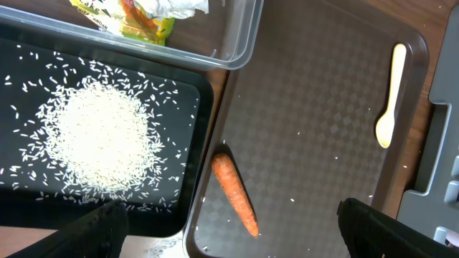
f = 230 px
The gripper should point straight at the black tray at (26, 212). How far must it move in each in-plane direction? Answer: Left by 9 inches and down by 5 inches
Going 7 inches along the direction the fingers point: short of the brown tray at (305, 97) still? Answer yes or no. Answer: Yes
how far to the carrot at (224, 168) from the fingertips Answer: Around 8 inches
how much left or right till im lined up with the brown tray at (305, 97) Answer: Right by 4 inches
What's the forward offset of the black tray at (26, 212) from the fingertips along the tool axis? Answer: Around 4 inches
